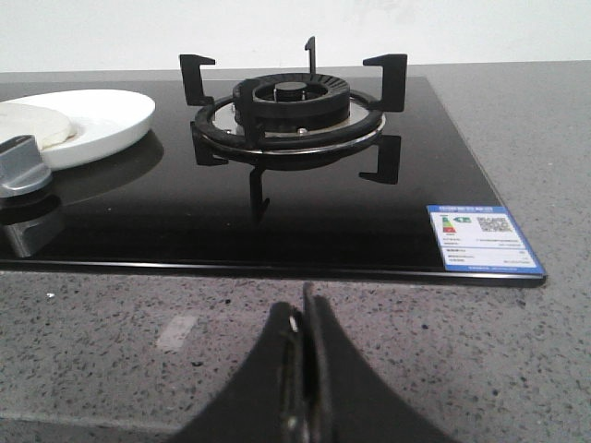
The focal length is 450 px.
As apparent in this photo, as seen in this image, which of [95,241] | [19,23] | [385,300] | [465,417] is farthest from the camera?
[19,23]

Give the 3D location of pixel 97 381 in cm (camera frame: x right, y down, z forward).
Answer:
(-7.9, 6.9, 18.6)

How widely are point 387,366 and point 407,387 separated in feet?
0.038

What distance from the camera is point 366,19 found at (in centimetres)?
64.6

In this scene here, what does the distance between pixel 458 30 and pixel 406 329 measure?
56.3 cm

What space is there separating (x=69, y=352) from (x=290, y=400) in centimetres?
15.8

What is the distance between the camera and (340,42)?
666mm

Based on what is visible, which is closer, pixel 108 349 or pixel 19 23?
pixel 108 349

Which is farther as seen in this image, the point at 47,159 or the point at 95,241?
the point at 47,159

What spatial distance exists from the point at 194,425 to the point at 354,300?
167 millimetres

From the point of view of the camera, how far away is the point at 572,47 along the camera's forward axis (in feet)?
2.095

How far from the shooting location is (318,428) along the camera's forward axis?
7.2 centimetres

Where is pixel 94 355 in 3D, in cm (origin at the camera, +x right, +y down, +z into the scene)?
(-8.5, 6.2, 19.7)

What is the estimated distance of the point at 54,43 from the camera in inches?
28.00

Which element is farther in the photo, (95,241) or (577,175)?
(577,175)

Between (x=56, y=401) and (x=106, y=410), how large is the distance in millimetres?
21

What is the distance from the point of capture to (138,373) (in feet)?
0.619

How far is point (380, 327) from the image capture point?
206 millimetres

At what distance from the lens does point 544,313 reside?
0.211m

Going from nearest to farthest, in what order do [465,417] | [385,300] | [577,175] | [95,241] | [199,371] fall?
1. [465,417]
2. [199,371]
3. [385,300]
4. [95,241]
5. [577,175]

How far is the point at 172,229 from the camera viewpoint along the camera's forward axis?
276 mm

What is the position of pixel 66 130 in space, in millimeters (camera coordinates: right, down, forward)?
(-197, -70, 400)

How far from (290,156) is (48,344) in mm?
221
